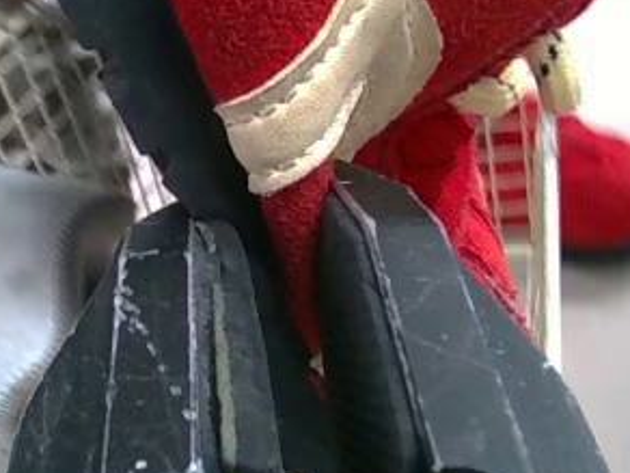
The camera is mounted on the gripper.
| the spot at column 510, row 14 → the spot at column 255, row 350 length (inches) | 2.0 |
| farther item, the spot at column 572, row 5 vs the spot at column 72, row 346 | spot at column 572, row 5 |
| the spot at column 231, row 102 depth estimate (inches) | 3.2 |
| the spot at column 255, row 350 observed depth (inches) | 2.7 |
| camera-to-spot at column 628, row 186 distance (inches) | 15.1 |
